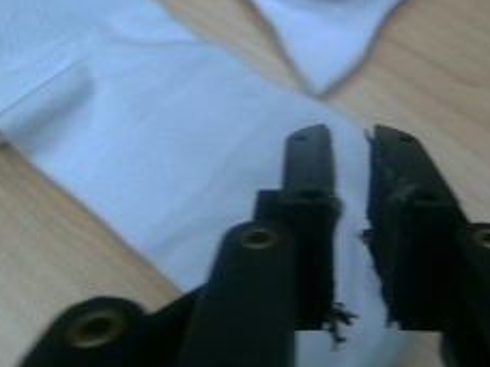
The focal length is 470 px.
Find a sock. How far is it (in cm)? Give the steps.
Position in the image: (142, 119)
Edges: (96, 215), (235, 58)
Span in pixels = √((235 − 96)² + (215 − 58)²) = 210 px
Actual span ≈ 8.1 cm
Depth = focal length × actual span / span in pixels = 470 × 8.1 / 210 = 18.1 cm
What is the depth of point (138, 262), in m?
0.157
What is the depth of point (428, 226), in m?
0.075
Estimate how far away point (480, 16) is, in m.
0.213
